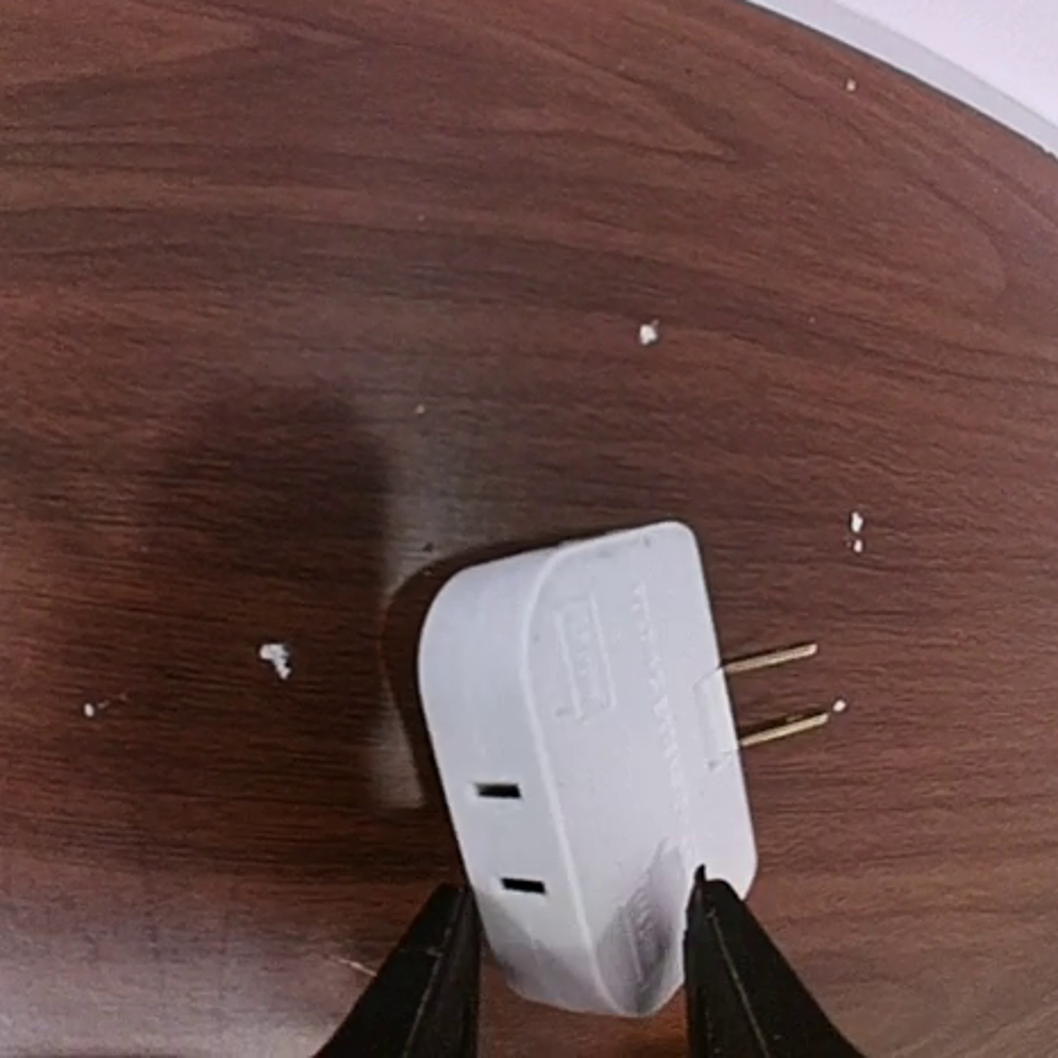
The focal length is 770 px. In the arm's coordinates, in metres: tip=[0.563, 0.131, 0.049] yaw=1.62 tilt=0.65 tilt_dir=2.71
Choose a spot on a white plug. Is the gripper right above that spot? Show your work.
White plug: pixel (571, 682)
Spot straight below the gripper: (582, 920)
Error right in the picture ≈ -0.002 m
Error up in the picture ≈ 0.033 m
Picture right, in the arm's axes = (cos(yaw), sin(yaw)) = (cos(1.62), sin(1.62)) = (-0.049, 0.999)
Picture up, in the arm's axes = (-sin(yaw), cos(yaw)) = (-0.999, -0.049)
Move = error right × picture right + error up × picture up = -0.002 × (-0.049, 0.999) + 0.033 × (-0.999, -0.049) = (-0.033, -0.004) m
Goal = tip + move = (0.563, 0.131) + (-0.033, -0.004) = (0.530, 0.127) m
Length of the move = √((-0.033)² + (-0.004)²) = 0.033 m
Lined up (within 0.02 m)? 0.033 ≥ 0.02, so no
